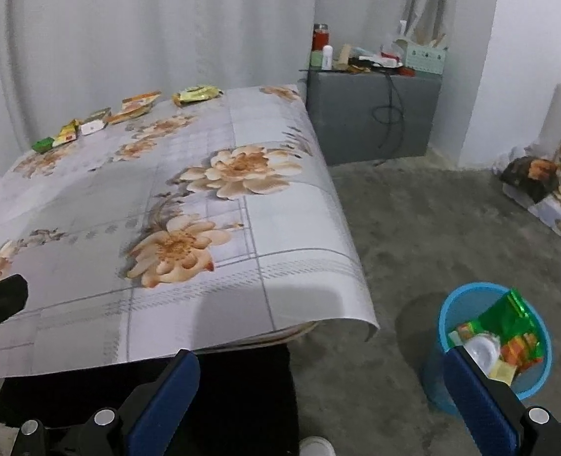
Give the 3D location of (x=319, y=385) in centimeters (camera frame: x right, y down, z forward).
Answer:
(7.7, 33.9, 59.3)

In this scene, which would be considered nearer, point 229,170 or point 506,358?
point 229,170

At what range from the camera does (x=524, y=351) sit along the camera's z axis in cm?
42.3

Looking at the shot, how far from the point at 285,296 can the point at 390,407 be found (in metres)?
0.526

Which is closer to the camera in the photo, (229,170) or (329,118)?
(229,170)

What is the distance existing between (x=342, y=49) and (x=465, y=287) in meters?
1.076

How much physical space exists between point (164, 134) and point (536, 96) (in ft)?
5.390

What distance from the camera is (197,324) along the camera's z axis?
186 mm

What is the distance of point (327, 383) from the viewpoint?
23.42 inches

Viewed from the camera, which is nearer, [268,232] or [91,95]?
[268,232]

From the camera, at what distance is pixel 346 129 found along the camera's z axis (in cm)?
117.7

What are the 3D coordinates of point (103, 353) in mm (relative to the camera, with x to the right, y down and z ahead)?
(-125, 79, 170)

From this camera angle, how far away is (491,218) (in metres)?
0.995

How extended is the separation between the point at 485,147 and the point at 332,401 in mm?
1364

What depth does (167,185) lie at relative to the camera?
32.3 cm

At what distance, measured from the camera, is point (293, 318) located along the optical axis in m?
0.184

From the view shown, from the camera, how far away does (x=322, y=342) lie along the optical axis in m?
0.671
